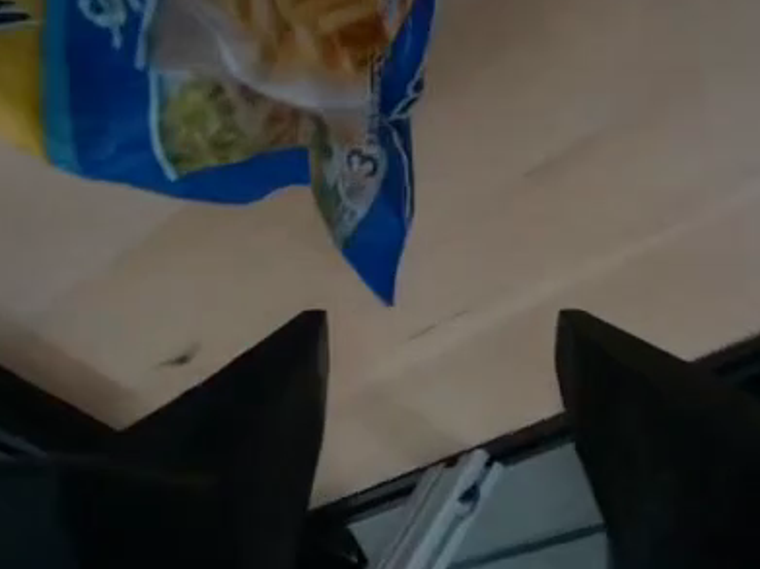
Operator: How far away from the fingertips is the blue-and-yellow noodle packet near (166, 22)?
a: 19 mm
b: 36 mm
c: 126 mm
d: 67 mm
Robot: d: 67 mm
